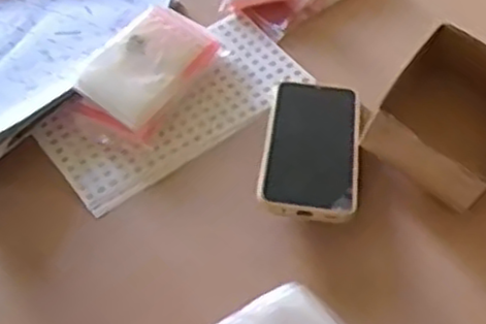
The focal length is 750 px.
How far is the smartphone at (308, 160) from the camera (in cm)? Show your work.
Edges: (308, 84), (308, 218)
Physical size across the line of sight ≈ 11.4 cm
Size in the image = 218 - 84 = 134 px
Distance from the camera = focal length × physical size / size in the image = 750 × 11.4 / 134 = 63.8 cm
